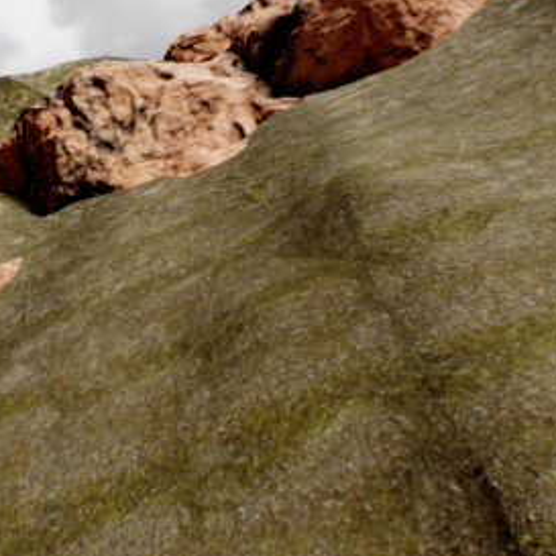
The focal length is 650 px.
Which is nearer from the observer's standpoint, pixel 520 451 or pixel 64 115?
pixel 520 451

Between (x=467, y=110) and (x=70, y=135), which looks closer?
(x=467, y=110)

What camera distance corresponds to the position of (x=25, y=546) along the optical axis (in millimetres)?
9563

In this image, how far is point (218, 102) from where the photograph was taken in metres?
26.4

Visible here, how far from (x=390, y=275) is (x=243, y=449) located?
12.2 feet

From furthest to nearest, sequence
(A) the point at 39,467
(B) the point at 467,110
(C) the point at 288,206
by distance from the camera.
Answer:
(B) the point at 467,110 → (C) the point at 288,206 → (A) the point at 39,467

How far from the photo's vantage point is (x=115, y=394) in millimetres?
12115

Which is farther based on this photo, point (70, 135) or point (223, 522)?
point (70, 135)

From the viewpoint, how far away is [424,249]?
37.4 feet

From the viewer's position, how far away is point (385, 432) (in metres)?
8.36

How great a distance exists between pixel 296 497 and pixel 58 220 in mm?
19156

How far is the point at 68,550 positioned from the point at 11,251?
16182mm

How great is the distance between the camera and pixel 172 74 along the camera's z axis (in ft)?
102

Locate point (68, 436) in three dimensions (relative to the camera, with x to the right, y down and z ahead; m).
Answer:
(-3.74, 2.76, 11.49)

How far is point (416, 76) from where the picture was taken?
21.9m

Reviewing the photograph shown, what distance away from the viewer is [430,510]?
7345 mm

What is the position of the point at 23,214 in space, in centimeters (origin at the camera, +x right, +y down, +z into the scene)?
(-1101, -269, 2659)

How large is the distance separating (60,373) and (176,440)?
4.50m

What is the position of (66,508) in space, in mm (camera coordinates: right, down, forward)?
(-3217, 3389, 9902)

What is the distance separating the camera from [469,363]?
8823 millimetres

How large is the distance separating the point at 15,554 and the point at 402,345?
6252 millimetres

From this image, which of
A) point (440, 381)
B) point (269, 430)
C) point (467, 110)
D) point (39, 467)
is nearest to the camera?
point (440, 381)

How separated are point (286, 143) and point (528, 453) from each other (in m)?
14.5
